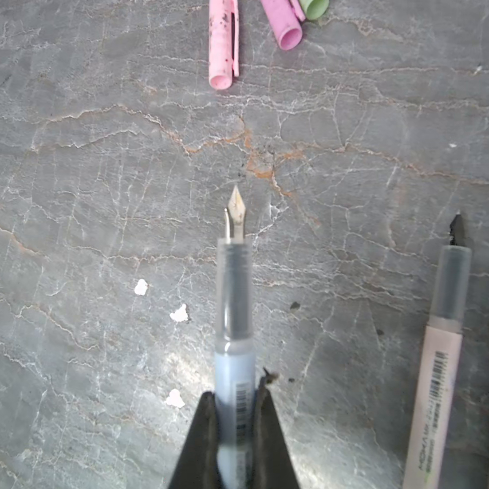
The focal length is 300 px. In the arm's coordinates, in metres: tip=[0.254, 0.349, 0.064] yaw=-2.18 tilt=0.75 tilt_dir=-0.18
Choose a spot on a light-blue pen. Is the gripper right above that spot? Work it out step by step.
Light-blue pen: pixel (230, 381)
Spot straight below the gripper: (272, 378)
Error right in the image ≈ 0.004 m
Error up in the image ≈ 0.011 m
Image right, in the arm's axes = (cos(yaw), sin(yaw)) = (cos(-2.18), sin(-2.18)) = (-0.572, -0.820)
Image up, in the arm's axes = (-sin(yaw), cos(yaw)) = (0.820, -0.572)
Move = error right * image right + error up * image up = 0.004 * (-0.572, -0.820) + 0.011 * (0.820, -0.572) = (0.007, -0.010) m
Target = tip + move = (0.254, 0.349) + (0.007, -0.010) = (0.261, 0.339) m
Distance to move = sqrt(0.007^2 + (-0.010)^2) = 0.012 m
Lined up (within 0.02 m)? 0.012 < 0.02, so yes
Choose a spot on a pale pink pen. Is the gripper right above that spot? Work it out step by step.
Pale pink pen: pixel (224, 33)
Spot straight below the gripper: (272, 378)
Error right in the image ≈ -0.021 m
Error up in the image ≈ 0.174 m
Image right, in the arm's axes = (cos(yaw), sin(yaw)) = (cos(-2.18), sin(-2.18)) = (-0.572, -0.820)
Image up, in the arm's axes = (-sin(yaw), cos(yaw)) = (0.820, -0.572)
Move = error right * image right + error up * image up = -0.021 * (-0.572, -0.820) + 0.174 * (0.820, -0.572) = (0.155, -0.082) m
Target = tip + move = (0.254, 0.349) + (0.155, -0.082) = (0.409, 0.267) m
Distance to move = sqrt(0.155^2 + (-0.082)^2) = 0.175 m
Lined up (within 0.02 m)? 0.175 >= 0.02, so no
